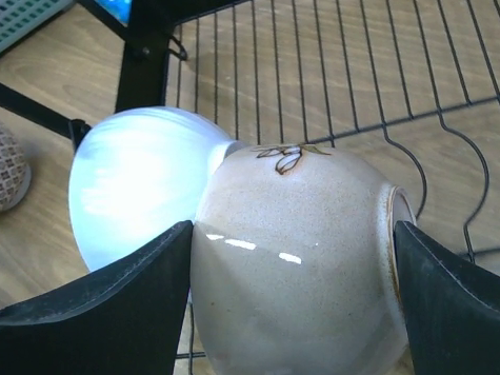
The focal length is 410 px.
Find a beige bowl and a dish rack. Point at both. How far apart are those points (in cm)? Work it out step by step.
Beige bowl: pixel (300, 321), depth: about 12.5 cm
Dish rack: pixel (379, 45), depth: about 31.6 cm
Difference across the image: about 15.5 cm
Depth difference = 31.6 - 12.5 = 19.1 cm
Straight-line distance = sqrt(difference across the image^2 + depth difference^2) = sqrt(15.5^2 + 19.1^2) = 24.6 cm
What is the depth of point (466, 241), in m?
0.246
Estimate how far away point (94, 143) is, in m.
0.203
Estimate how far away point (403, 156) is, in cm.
28.0
